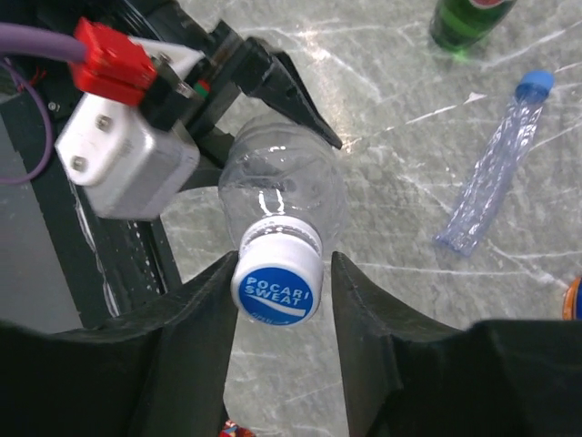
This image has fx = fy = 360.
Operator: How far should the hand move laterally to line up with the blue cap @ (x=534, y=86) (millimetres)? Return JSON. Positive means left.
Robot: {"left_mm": -265}
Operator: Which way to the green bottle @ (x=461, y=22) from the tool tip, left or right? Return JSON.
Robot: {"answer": "right"}
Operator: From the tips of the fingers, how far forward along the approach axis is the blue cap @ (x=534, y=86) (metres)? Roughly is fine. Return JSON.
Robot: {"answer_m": 0.28}
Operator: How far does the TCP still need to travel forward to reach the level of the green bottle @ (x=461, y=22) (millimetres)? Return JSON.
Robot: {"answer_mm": 302}
